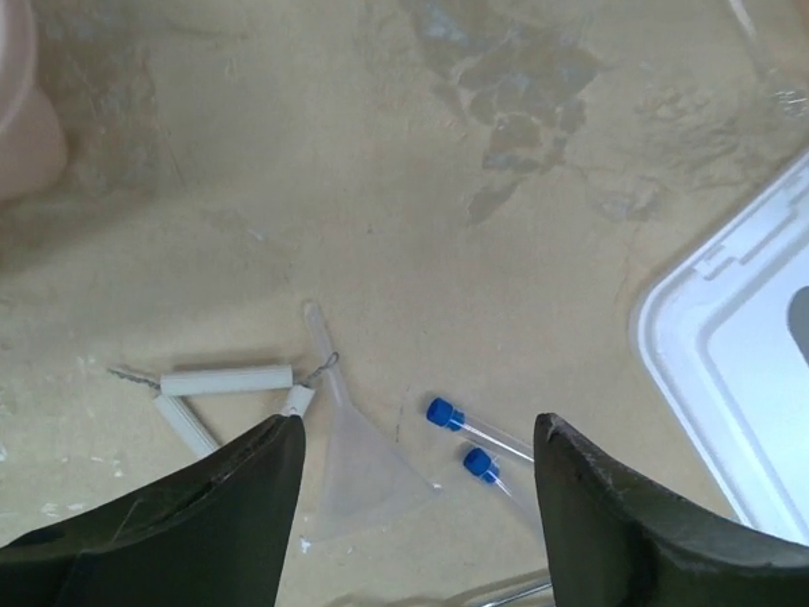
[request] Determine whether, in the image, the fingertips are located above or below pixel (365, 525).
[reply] above
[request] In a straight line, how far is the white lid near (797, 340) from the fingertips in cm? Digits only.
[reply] 30.7
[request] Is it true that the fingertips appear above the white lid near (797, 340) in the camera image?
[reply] no
